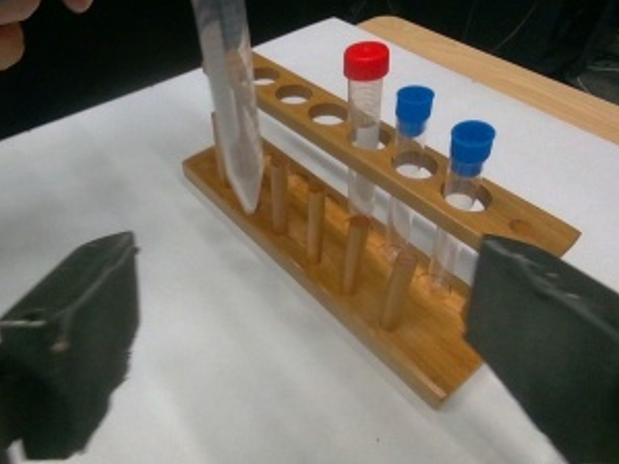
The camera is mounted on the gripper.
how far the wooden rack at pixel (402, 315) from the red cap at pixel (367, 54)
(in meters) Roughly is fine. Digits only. 0.14
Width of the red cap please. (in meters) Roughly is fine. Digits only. 0.02
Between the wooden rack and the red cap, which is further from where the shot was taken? wooden rack
